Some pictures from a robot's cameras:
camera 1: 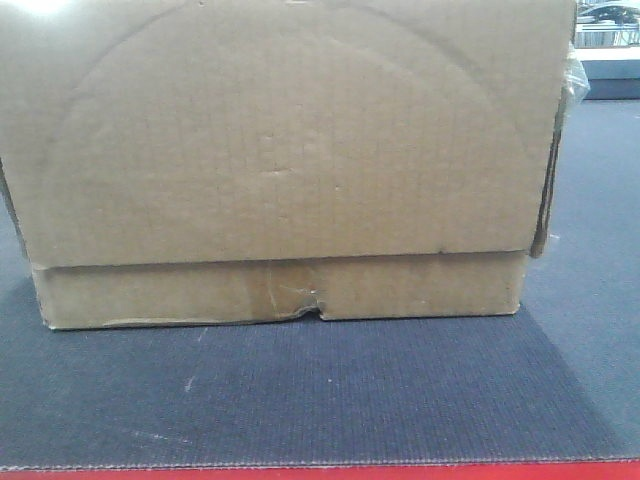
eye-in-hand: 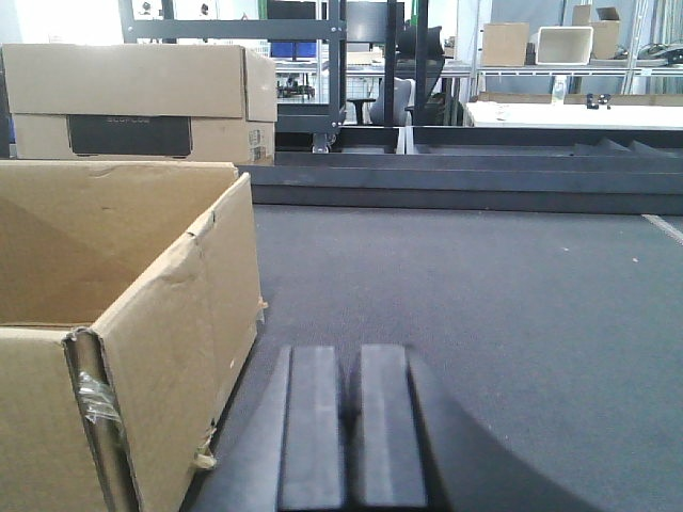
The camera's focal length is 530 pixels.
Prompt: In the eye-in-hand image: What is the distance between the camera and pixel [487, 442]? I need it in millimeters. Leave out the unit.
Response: 79

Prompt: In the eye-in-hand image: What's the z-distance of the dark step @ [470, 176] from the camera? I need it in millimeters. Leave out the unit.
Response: 974

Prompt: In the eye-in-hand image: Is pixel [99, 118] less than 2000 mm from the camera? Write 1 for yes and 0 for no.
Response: 1

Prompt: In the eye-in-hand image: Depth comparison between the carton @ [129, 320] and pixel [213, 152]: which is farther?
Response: pixel [213, 152]

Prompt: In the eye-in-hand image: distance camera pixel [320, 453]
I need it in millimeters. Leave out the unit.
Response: 77

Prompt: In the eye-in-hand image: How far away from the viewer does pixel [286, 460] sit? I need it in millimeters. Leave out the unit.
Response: 76

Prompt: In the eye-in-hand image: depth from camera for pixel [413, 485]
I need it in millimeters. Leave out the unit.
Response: 71

